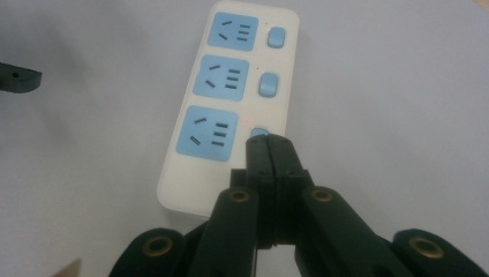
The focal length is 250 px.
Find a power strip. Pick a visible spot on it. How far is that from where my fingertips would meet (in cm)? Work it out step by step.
Where the fingertips would meet: at (263, 157), depth ≈ 11.2 cm
Power strip: at (234, 106), depth ≈ 16.6 cm
Forward = object depth − fingertip depth = 16.6 − 11.2 = 5.4 cm
Right of the fingertips ≈ -1.5 cm
Down from the fingertips ≈ -3.0 cm
Distance = √(forward² + right² + down²) = √(5.4² + (-1.5)² + (-3.0)²) = 6.4 cm
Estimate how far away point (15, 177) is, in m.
0.174
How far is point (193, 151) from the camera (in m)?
0.154
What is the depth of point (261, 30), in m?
0.188
